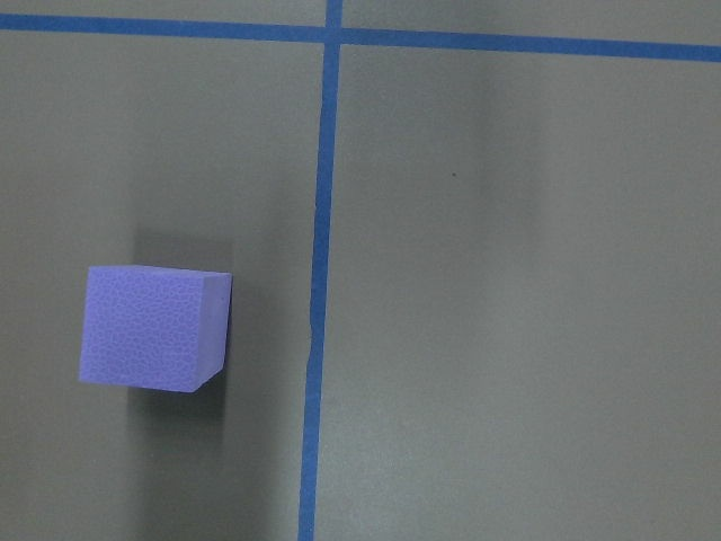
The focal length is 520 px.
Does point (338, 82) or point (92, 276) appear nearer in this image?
point (92, 276)

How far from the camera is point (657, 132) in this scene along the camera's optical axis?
0.325 m

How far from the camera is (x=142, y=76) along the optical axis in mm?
327

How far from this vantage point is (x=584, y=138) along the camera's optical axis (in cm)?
32.5

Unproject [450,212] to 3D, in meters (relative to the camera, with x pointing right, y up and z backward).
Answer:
(0.056, 0.035, -0.327)

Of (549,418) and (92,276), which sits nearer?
(92,276)

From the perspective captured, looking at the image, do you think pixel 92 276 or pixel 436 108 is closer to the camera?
pixel 92 276

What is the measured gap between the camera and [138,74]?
327 mm

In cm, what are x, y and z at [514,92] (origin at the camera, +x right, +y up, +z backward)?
(9.6, 11.0, -32.5)

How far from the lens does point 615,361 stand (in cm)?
32.7

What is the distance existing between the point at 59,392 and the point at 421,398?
231 mm

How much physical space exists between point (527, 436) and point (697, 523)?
122mm

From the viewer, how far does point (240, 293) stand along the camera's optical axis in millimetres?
329

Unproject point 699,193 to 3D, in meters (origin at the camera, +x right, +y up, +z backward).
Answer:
(0.212, 0.047, -0.325)

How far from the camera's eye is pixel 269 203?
328 mm

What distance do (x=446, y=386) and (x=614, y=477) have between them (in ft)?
0.398

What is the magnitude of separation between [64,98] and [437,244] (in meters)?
0.253

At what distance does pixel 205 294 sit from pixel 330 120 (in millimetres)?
135

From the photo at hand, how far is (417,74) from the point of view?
1.069 feet

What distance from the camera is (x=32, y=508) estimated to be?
332 mm

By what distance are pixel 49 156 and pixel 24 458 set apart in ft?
0.635
